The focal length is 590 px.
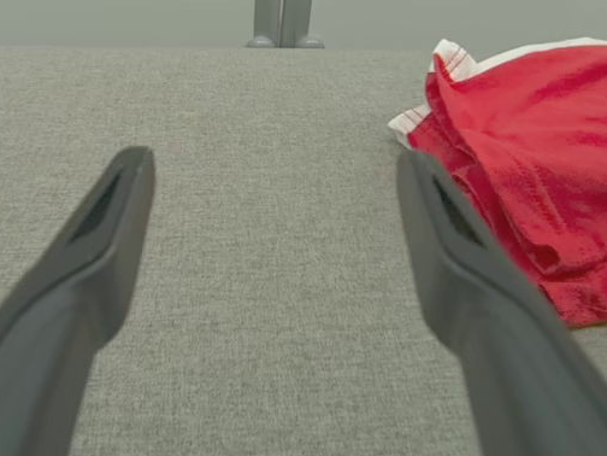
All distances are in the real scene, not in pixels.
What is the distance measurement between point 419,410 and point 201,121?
0.198m

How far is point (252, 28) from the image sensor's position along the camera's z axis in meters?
0.739

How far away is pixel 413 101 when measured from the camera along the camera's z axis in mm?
372

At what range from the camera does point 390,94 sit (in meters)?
0.378

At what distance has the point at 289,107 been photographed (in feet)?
1.163

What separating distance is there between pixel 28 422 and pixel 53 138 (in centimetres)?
27.8

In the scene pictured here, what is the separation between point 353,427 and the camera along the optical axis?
21.0cm

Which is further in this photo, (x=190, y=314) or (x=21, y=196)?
(x=21, y=196)

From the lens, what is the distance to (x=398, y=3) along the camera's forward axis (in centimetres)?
74.8

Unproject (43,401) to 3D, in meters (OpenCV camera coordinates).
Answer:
(-0.029, 0.019, 0.066)

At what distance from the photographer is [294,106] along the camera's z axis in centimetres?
35.5

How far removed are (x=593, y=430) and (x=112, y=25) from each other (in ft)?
2.446

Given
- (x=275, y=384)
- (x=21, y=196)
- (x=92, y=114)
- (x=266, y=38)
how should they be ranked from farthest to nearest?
(x=266, y=38) > (x=92, y=114) > (x=21, y=196) > (x=275, y=384)

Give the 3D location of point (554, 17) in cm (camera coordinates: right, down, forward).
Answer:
(34.7, -29.1, 80.0)

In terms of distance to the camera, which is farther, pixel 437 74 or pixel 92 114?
pixel 92 114

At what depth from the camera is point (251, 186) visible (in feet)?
0.960

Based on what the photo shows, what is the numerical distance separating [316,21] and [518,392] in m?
0.732

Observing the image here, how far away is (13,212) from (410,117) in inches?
8.61

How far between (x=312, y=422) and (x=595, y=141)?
167mm

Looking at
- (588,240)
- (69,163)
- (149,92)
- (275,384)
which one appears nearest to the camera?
(275,384)

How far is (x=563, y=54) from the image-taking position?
30.8 centimetres

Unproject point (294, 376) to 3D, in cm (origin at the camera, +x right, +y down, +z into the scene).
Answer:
(-0.4, 5.2, 22.0)

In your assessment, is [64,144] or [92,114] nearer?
[64,144]
